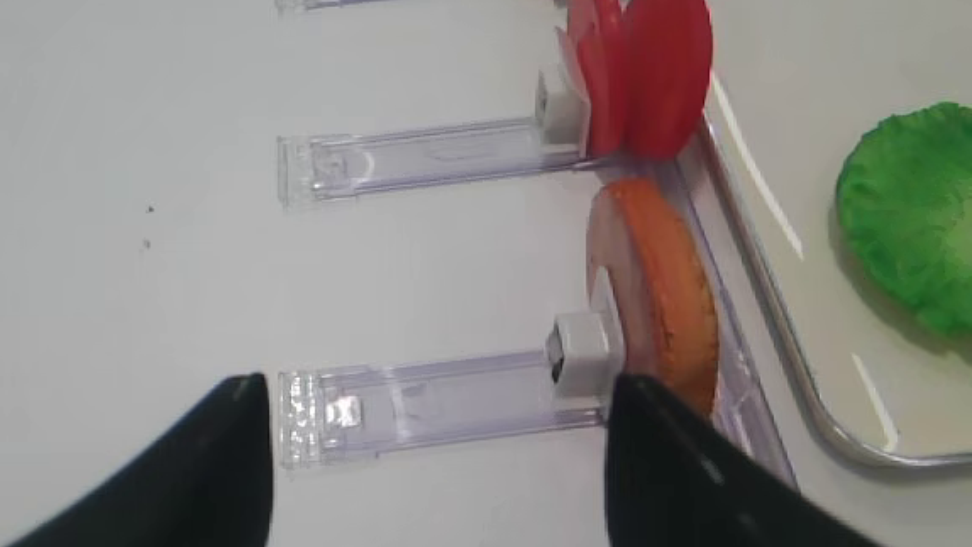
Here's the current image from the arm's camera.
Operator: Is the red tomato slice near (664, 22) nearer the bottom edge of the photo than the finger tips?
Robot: no
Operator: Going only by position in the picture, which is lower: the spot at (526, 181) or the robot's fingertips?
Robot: the robot's fingertips
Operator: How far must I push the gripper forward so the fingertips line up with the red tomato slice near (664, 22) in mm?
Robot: roughly 243 mm
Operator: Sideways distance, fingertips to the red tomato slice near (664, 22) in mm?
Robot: 97 mm to the right
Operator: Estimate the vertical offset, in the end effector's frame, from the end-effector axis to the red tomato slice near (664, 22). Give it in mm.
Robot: 19 mm up
